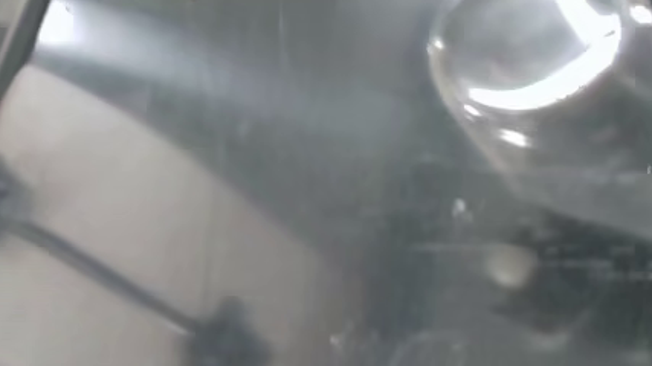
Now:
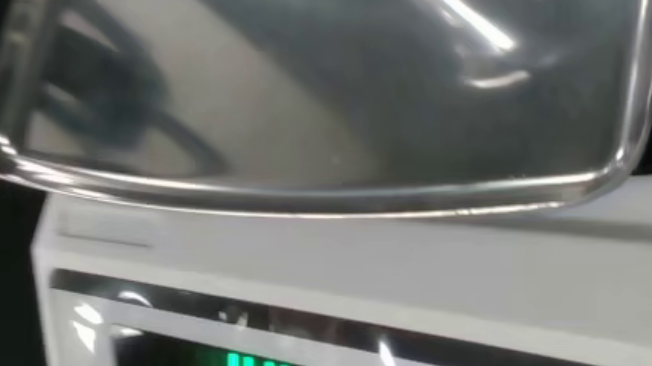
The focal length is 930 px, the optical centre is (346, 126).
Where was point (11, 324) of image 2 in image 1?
out of view
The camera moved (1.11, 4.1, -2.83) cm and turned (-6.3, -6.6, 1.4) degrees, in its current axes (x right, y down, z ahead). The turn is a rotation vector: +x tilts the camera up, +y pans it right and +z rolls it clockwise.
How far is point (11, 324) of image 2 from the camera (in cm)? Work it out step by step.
Match in image 1: out of view, so can't triangulate
Depth by eye ≈ 35.9 cm
